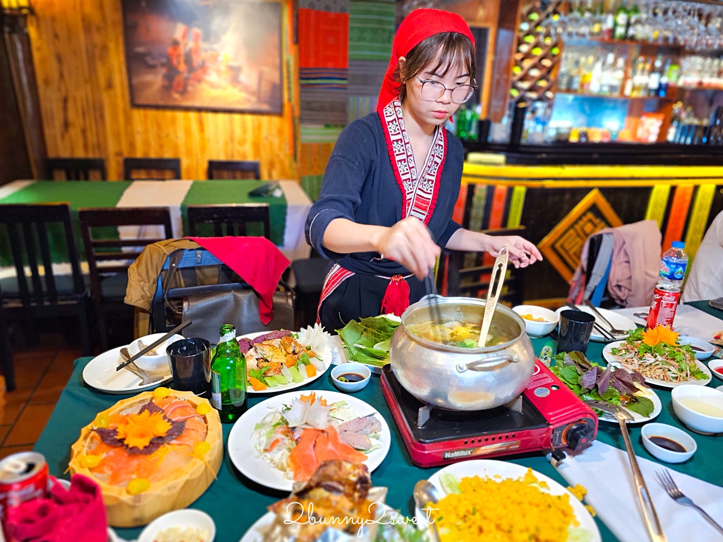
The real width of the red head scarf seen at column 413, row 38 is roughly 179 mm.
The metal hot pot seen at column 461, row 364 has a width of 251 mm.
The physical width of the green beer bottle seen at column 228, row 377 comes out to 68 mm.
